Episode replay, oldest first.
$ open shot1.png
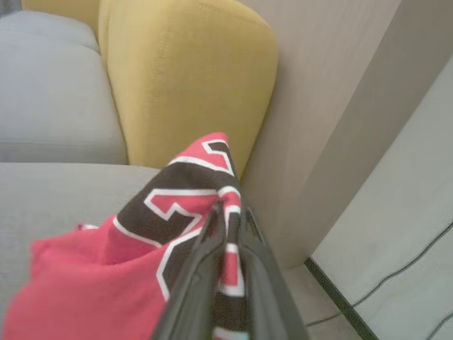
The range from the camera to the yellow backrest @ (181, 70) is 0.454 m.
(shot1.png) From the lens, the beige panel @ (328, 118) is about 0.443 m away.
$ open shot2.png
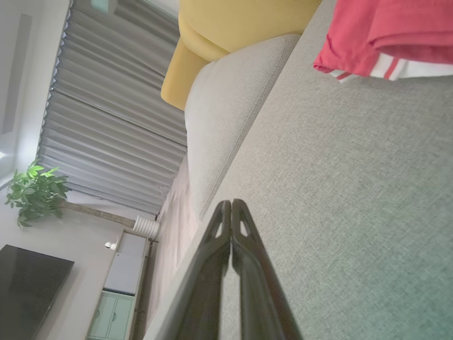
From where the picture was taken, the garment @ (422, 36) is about 0.105 m away.
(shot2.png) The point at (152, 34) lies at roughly 3.230 m from the camera.
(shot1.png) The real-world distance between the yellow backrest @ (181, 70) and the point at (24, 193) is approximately 0.323 m.
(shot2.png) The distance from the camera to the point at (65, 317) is 2.073 m.
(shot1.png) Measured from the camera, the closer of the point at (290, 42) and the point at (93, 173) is the point at (93, 173).
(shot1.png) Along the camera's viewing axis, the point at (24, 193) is 0.299 m out.
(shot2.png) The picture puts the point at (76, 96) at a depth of 3.325 m.
